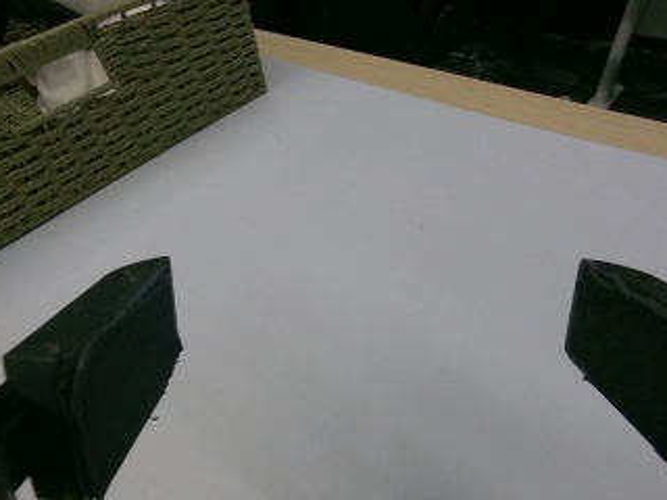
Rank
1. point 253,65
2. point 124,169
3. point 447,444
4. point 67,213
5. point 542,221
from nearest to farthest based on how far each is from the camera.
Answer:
1. point 447,444
2. point 542,221
3. point 67,213
4. point 124,169
5. point 253,65

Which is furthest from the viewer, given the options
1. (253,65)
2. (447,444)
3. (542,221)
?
(253,65)

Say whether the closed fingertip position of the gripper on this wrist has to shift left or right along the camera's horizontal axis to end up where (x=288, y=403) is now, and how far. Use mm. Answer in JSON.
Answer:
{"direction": "left", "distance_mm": 31}

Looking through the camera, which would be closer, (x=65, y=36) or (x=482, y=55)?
(x=65, y=36)

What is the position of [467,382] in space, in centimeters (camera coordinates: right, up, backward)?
(6.8, -6.7, -23.0)

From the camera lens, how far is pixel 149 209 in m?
0.354

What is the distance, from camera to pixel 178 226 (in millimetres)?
336

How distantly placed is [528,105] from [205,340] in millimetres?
366

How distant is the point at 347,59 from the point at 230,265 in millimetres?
343

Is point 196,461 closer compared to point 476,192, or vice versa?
point 196,461

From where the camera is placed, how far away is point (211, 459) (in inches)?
8.50

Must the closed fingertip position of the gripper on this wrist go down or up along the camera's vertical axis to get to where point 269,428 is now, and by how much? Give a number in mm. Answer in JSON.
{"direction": "down", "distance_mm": 82}

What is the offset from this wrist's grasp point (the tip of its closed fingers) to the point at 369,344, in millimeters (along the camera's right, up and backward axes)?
(12, -46, -139)

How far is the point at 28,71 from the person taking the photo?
12.11 inches

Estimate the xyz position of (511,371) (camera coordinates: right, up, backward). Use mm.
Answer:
(91, -63, -232)

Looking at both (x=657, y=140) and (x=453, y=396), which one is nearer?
(x=453, y=396)

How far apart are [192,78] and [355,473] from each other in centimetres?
34.8

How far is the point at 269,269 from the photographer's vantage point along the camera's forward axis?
29.8 centimetres

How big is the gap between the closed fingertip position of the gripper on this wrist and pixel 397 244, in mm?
192

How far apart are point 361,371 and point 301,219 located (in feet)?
0.423

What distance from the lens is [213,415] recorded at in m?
0.231

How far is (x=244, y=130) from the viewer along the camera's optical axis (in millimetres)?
422

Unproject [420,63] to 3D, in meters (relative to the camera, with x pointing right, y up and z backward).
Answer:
(0.335, 0.725, -1.757)

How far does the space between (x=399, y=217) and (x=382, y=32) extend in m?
1.417

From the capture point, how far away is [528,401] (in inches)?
8.69

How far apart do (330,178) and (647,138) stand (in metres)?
0.271

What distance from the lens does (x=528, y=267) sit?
0.278 meters
